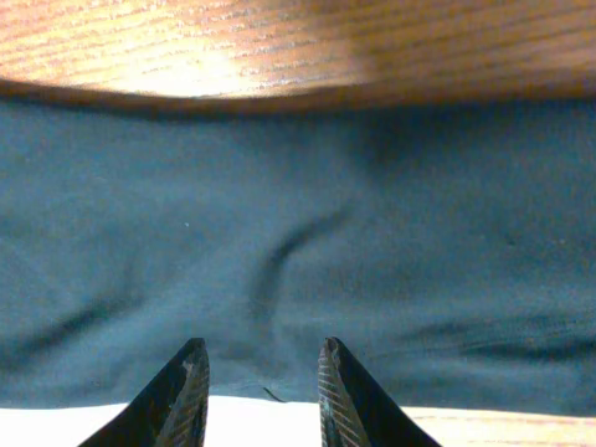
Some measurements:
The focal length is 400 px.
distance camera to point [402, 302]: 170 mm
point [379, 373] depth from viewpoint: 188 mm
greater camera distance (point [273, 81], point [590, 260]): point [590, 260]
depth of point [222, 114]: 138 mm
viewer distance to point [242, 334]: 183 mm
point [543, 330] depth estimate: 173 mm
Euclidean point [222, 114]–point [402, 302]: 103 mm
